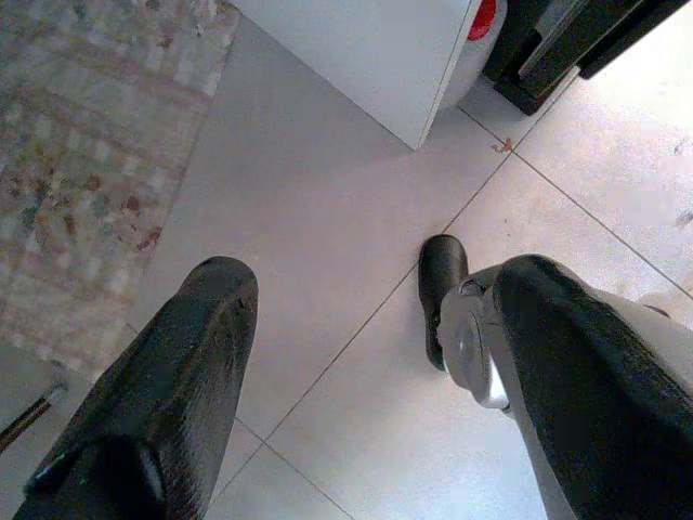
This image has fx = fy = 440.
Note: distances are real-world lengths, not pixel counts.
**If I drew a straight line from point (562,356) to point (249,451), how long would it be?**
about 0.703 m

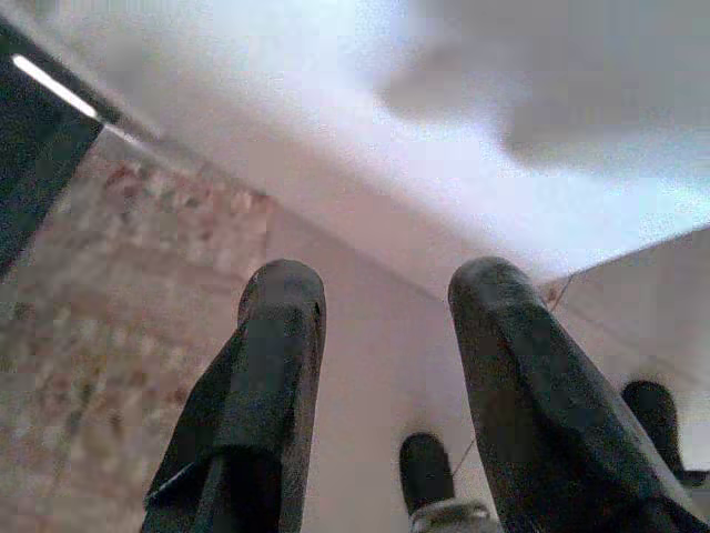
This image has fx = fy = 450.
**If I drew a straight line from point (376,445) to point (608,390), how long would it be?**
about 0.612 m

